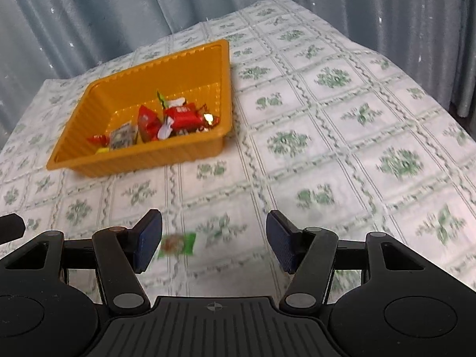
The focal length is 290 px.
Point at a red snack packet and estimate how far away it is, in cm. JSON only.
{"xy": [148, 124], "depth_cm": 38.2}
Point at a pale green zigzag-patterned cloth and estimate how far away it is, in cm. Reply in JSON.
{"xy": [337, 142], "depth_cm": 31.8}
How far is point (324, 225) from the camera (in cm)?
25.5
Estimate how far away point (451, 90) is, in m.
1.016
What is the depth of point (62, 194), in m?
0.420
